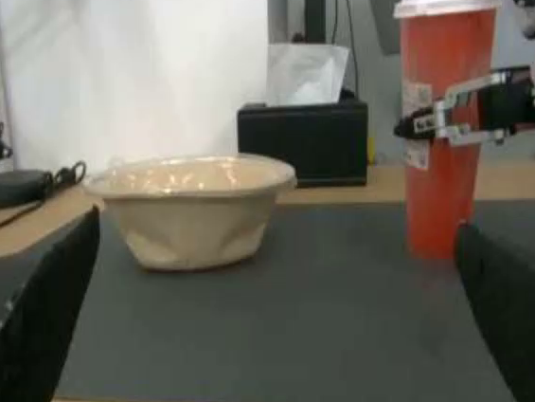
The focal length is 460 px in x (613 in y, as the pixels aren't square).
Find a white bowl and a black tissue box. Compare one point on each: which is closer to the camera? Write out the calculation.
White bowl: pixel (185, 213), depth ≈ 42.0 cm
Black tissue box: pixel (321, 139), depth ≈ 70.1 cm
Compare the depths: 42.0 < 70.1
Answer: white bowl
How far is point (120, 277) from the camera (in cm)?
47.0
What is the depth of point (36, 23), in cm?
89.0
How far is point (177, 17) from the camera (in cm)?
84.8
